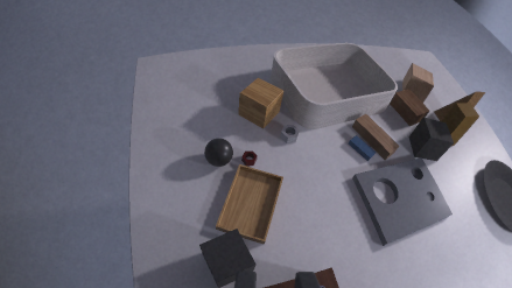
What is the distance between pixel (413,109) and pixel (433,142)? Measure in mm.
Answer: 94
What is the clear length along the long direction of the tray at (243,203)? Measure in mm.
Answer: 92
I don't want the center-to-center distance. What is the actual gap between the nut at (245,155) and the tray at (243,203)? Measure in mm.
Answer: 7
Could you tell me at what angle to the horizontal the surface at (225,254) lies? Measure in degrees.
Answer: 0
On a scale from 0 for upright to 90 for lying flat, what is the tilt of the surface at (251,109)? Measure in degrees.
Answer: 0
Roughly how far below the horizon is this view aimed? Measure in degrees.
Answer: 52
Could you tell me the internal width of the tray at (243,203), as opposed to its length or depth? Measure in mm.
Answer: 59
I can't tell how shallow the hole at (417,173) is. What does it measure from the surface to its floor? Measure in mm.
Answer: 10
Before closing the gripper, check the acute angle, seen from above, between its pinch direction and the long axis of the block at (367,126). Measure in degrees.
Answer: 53
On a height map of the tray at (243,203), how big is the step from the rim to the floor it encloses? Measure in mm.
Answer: 9
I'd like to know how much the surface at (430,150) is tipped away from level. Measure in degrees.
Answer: 90
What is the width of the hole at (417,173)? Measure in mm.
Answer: 25
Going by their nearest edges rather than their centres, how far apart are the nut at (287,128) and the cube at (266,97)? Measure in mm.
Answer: 26
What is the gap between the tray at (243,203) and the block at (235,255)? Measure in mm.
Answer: 6
